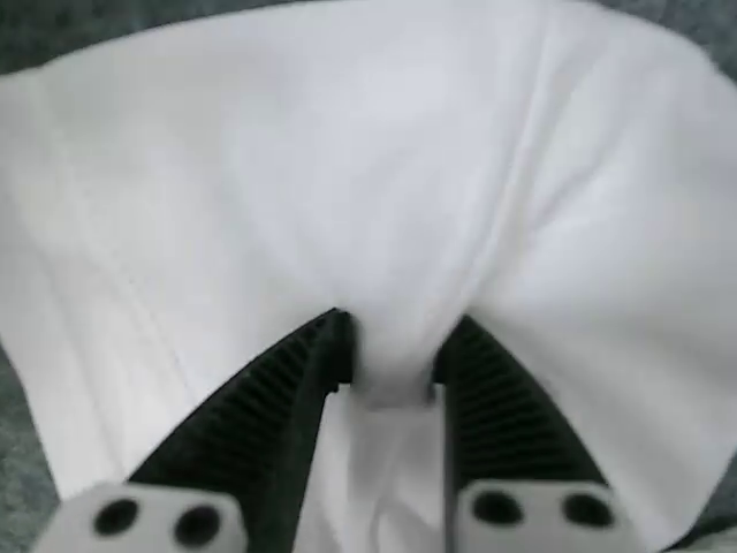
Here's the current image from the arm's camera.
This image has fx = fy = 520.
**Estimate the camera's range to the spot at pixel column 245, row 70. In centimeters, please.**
10.7

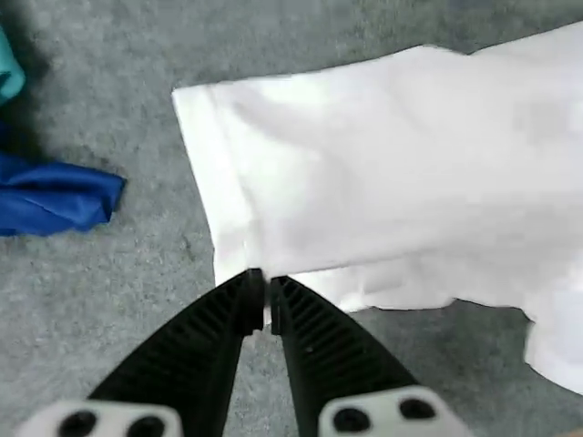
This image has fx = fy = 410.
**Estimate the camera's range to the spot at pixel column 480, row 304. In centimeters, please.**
24.5

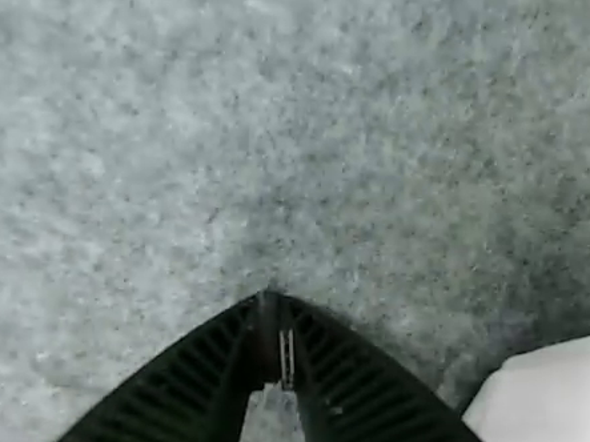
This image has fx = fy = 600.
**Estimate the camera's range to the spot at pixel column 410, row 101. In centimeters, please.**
11.2

